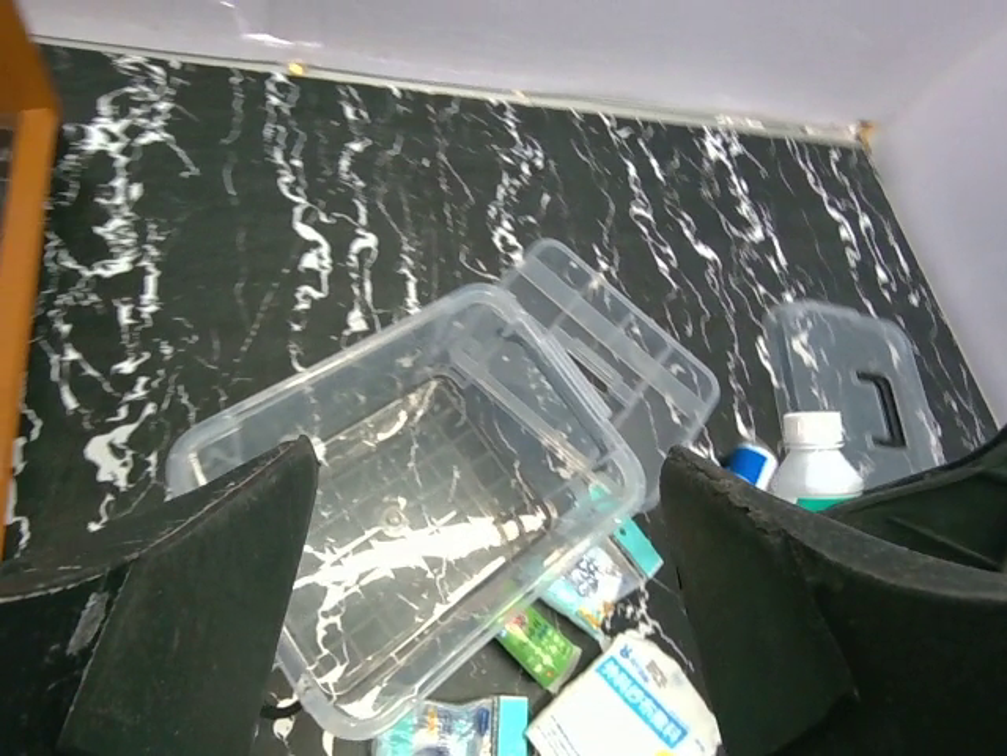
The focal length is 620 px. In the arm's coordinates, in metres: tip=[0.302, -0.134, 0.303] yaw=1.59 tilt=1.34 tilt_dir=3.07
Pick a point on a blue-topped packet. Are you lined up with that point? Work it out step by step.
Blue-topped packet: pixel (617, 567)
Going straight down, the gripper lands at: (341, 598)
Error right in the image ≈ 0.191 m
Error up in the image ≈ 0.027 m
Image right, in the arm's axes = (cos(yaw), sin(yaw)) = (cos(1.59), sin(1.59)) = (-0.019, 1.000)
Image up, in the arm's axes = (-sin(yaw), cos(yaw)) = (-1.000, -0.019)
Move = error right × image right + error up × image up = 0.191 × (-0.019, 1.000) + 0.027 × (-1.000, -0.019) = (-0.031, 0.190) m
Target = tip + move = (0.302, -0.134) + (-0.031, 0.190) = (0.271, 0.056) m
Length of the move = √((-0.031)² + 0.190²) = 0.193 m
Lined up (within 0.02 m)? 0.193 ≥ 0.02, so no
